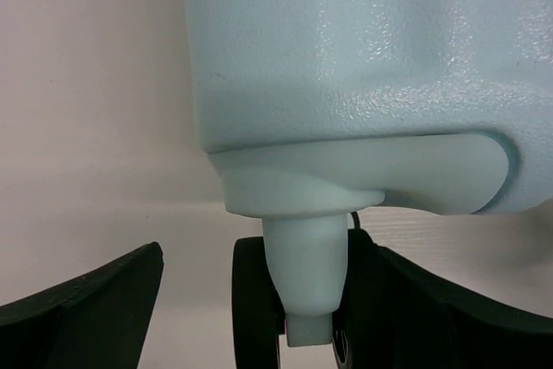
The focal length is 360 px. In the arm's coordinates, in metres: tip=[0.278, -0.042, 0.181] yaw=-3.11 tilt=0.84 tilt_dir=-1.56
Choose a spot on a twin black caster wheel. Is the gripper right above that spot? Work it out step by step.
Twin black caster wheel: at (259, 328)
Going straight down, the gripper lands at: (265, 252)
Gap right in the image ≈ 0.000 m
Gap up in the image ≈ -0.015 m
Image right, in the arm's axes = (cos(yaw), sin(yaw)) = (cos(-3.11), sin(-3.11)) = (-1.000, -0.032)
Image up, in the arm's axes = (-sin(yaw), cos(yaw)) = (0.032, -1.000)
Move = gap right * image right + gap up * image up = 0.000 * (-1.000, -0.032) + (-0.015) * (0.032, -1.000) = (0.000, 0.015) m
New position = tip + move = (0.278, -0.042) + (0.000, 0.015) = (0.278, -0.027) m
Length of the move = sqrt(0.000^2 + 0.015^2) = 0.015 m
Lined up (within 0.02 m)? 0.015 < 0.02, so yes
